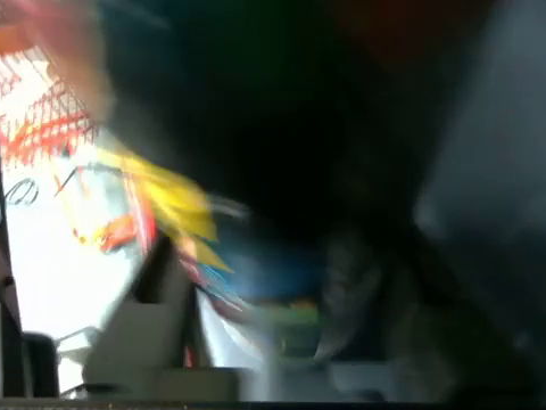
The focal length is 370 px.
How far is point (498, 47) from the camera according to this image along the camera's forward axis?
240 millimetres

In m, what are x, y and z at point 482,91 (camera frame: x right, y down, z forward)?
(0.123, -0.067, 0.224)

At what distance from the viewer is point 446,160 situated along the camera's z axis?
0.668 feet

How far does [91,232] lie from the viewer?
1.228 m

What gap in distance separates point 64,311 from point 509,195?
1229mm

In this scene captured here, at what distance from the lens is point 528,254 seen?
175mm

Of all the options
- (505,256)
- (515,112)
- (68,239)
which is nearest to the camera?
(505,256)

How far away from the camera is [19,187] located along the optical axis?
4.588 feet

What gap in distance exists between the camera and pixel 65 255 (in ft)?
3.959

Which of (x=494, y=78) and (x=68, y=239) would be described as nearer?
(x=494, y=78)

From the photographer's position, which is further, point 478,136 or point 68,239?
point 68,239

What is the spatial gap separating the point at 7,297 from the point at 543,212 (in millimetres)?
410

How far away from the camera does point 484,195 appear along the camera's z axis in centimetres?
19.1

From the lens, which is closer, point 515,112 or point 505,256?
point 505,256

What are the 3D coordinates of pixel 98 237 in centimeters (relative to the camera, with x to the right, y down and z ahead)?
(-57.4, 10.6, 121.1)

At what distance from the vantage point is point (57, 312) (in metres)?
1.110

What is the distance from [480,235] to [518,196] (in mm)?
30

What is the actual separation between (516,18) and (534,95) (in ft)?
0.226

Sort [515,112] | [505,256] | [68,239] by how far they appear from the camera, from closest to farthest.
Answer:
[505,256], [515,112], [68,239]

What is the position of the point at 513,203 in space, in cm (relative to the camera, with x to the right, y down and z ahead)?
(11.7, -0.1, 18.7)

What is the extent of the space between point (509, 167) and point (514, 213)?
2.6 centimetres

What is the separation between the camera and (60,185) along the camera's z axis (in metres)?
1.363

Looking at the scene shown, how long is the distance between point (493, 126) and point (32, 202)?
5.013 ft
